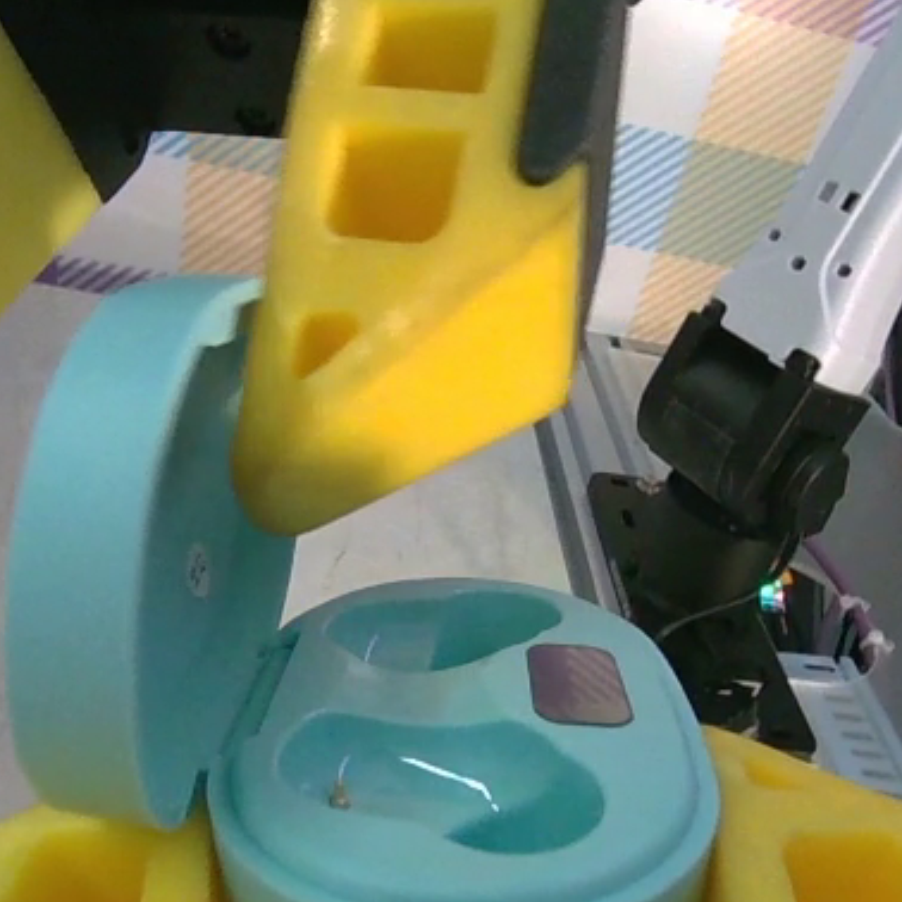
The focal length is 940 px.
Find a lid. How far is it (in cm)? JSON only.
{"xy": [146, 590], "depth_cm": 5.7}
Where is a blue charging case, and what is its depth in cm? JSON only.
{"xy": [454, 776], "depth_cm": 7.3}
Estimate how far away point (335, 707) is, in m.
0.074
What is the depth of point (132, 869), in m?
0.066
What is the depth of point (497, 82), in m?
0.075
